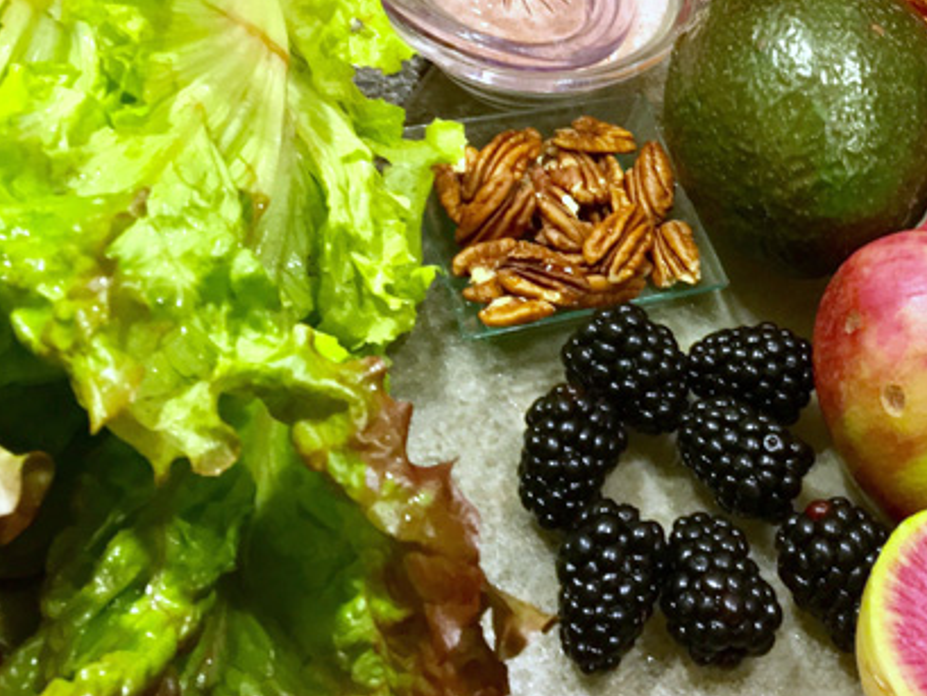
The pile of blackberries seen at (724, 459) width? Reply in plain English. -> Something like 3.3 inches.
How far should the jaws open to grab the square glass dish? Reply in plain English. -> The square glass dish: about 2.7 inches.
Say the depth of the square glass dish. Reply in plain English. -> 19.3 inches.
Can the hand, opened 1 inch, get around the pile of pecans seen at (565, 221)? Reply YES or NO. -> NO
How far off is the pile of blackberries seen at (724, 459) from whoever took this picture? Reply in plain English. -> Roughly 16.7 inches from the viewpoint.
